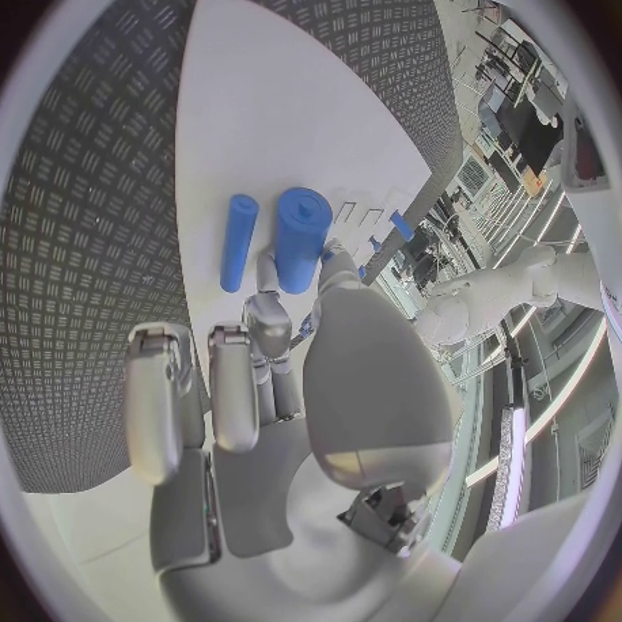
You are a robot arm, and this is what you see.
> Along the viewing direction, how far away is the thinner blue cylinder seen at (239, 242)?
Around 8.4cm
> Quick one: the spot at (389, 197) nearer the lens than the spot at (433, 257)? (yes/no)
Yes
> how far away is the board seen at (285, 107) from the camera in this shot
Around 6.3cm
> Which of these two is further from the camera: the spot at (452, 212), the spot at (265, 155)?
The spot at (452, 212)
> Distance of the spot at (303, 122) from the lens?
Around 7.4cm
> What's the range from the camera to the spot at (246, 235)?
Around 8.4cm
